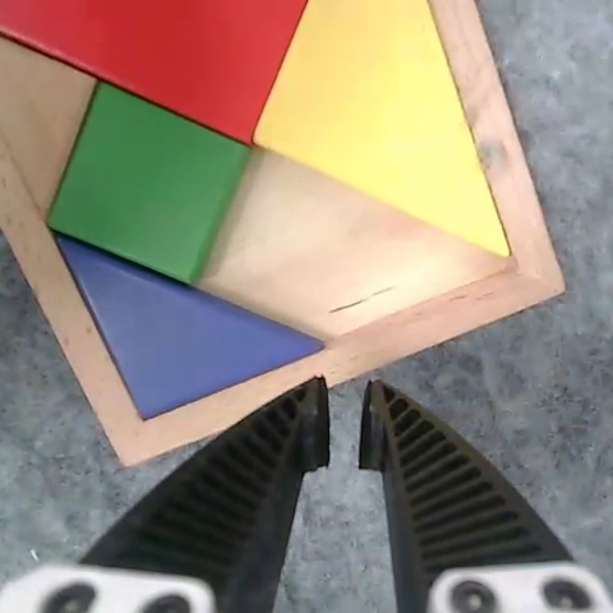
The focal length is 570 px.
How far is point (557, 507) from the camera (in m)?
0.166
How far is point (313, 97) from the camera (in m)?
0.134
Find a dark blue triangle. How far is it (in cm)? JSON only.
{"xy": [180, 340], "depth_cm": 14.1}
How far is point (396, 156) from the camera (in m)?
0.138
